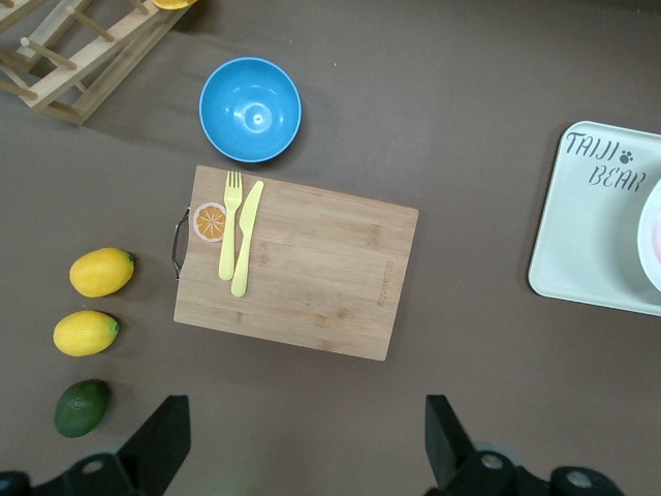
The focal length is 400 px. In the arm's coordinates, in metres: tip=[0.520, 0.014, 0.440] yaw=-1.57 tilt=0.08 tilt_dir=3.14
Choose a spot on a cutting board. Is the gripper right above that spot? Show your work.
Cutting board: at (328, 252)
Where the gripper would land: (327, 246)
Gap right in the image ≈ 0.003 m
Gap up in the image ≈ -0.009 m
Image right, in the arm's axes = (cos(yaw), sin(yaw)) = (cos(-1.57), sin(-1.57)) = (0.001, -1.000)
Image up, in the arm's axes = (-sin(yaw), cos(yaw)) = (1.000, 0.001)
Move = gap right · image right + gap up · image up = 0.003 · (0.001, -1.000) + (-0.009) · (1.000, 0.001) = (-0.009, -0.003) m
Target = tip + move = (0.520, 0.014) + (-0.009, -0.003) = (0.511, 0.011) m
Length of the move = √((-0.009)² + (-0.003)²) = 0.009 m
Lined up (within 0.02 m)? 0.009 < 0.02, so yes
